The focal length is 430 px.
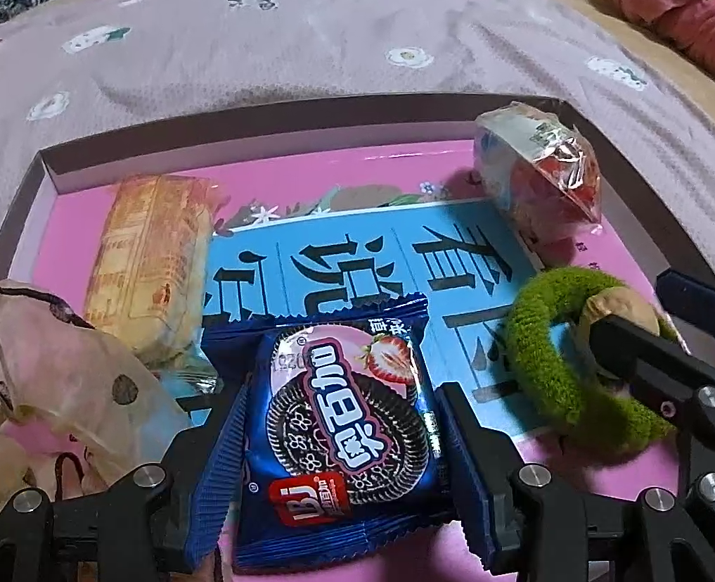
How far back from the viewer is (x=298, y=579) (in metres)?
0.106

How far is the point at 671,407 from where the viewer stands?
9.1 centimetres

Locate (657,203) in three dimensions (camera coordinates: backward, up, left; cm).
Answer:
(-18.1, 4.3, -15.4)

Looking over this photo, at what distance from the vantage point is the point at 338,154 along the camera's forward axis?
8.66 inches

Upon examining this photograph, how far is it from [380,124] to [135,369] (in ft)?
0.573

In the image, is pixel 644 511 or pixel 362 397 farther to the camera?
pixel 362 397

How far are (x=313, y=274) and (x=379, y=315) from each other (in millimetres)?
54

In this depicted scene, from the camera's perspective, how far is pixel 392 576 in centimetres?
10.8

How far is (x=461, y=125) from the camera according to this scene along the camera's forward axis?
0.231m

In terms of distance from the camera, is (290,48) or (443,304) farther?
(290,48)

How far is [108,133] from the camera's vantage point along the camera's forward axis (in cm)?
18.3

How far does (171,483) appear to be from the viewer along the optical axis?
74 mm

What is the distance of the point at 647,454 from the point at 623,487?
1.8cm

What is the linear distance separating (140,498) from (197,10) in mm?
462

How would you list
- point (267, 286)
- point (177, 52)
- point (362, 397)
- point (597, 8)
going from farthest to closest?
1. point (597, 8)
2. point (177, 52)
3. point (267, 286)
4. point (362, 397)

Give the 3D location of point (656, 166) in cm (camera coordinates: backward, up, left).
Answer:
(-24.6, 8.6, -21.4)

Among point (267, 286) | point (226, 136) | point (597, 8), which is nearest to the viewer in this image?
point (267, 286)

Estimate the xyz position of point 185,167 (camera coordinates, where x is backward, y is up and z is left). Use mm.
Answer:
(-206, 64, 89)

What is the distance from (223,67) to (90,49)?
0.569 ft

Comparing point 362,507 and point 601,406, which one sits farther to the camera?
point 601,406

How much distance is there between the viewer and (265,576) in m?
0.106

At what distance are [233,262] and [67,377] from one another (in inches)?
3.68

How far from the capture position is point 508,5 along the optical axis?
1.446 ft
